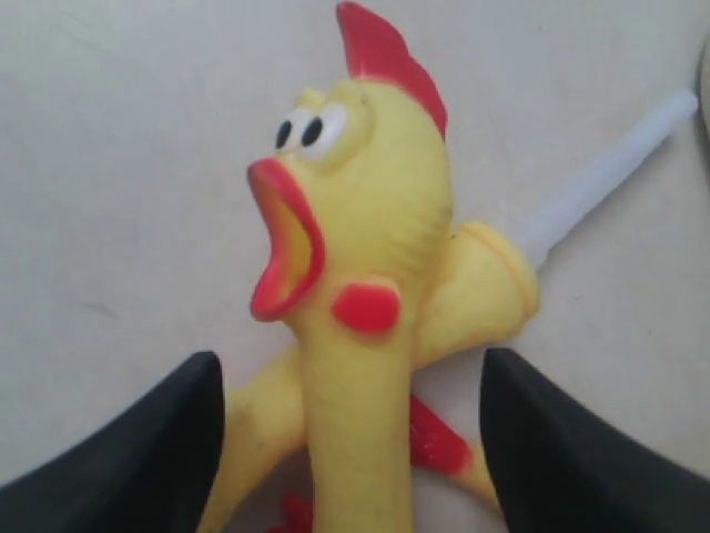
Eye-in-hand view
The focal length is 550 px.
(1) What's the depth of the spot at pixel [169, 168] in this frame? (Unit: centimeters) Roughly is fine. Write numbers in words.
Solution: Seventeen centimetres.
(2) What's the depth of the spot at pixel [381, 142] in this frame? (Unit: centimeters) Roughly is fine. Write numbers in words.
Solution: Twelve centimetres.
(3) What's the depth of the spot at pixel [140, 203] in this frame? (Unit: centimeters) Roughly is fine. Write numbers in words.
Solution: Seventeen centimetres.
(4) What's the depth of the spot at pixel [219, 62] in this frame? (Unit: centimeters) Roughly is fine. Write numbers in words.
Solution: Eighteen centimetres.
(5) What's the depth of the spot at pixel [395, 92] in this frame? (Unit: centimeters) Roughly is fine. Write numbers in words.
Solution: Thirteen centimetres.
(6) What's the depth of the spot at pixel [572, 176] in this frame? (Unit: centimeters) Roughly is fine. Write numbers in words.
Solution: Twenty-one centimetres.
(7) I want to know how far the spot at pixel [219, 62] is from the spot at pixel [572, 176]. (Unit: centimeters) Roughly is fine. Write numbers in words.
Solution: Thirteen centimetres.
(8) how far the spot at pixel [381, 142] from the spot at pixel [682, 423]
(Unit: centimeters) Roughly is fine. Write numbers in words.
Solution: Nineteen centimetres.
